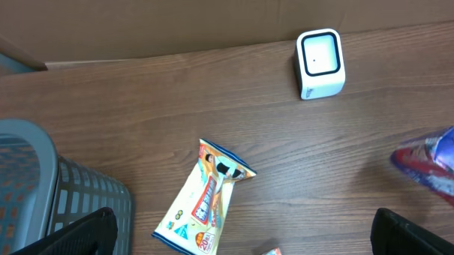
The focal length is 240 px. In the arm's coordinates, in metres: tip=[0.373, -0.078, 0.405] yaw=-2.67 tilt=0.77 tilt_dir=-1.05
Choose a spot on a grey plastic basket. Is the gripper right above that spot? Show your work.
Grey plastic basket: pixel (52, 190)
Spot straight below the gripper: (248, 215)
Offset right in the image ≈ -0.198 m
Offset up in the image ≈ 0.023 m
Image right, in the arm's axes = (cos(yaw), sin(yaw)) = (cos(-2.67), sin(-2.67)) = (-0.891, -0.454)
Image up, in the arm's axes = (-sin(yaw), cos(yaw)) = (0.454, -0.891)
Move = offset right · image right + offset up · image up = -0.198 · (-0.891, -0.454) + 0.023 · (0.454, -0.891) = (0.187, 0.069) m
New position = tip + move = (0.373, -0.078) + (0.187, 0.069) = (0.560, -0.009) m
Distance to move = √(0.187² + 0.069²) = 0.199 m
Lined up (within 0.02 m)? 0.199 ≥ 0.02, so no
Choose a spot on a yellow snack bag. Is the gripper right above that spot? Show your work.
Yellow snack bag: pixel (190, 225)
Spot straight below the gripper: (248, 215)
Offset right in the image ≈ -0.109 m
Offset up in the image ≈ -0.018 m
Image right, in the arm's axes = (cos(yaw), sin(yaw)) = (cos(-2.67), sin(-2.67)) = (-0.891, -0.454)
Image up, in the arm's axes = (-sin(yaw), cos(yaw)) = (0.454, -0.891)
Move = offset right · image right + offset up · image up = -0.109 · (-0.891, -0.454) + (-0.018) · (0.454, -0.891) = (0.089, 0.066) m
New position = tip + move = (0.373, -0.078) + (0.089, 0.066) = (0.462, -0.012) m
Distance to move = √(0.089² + 0.066²) = 0.111 m
Lined up (within 0.02 m)? 0.111 ≥ 0.02, so no
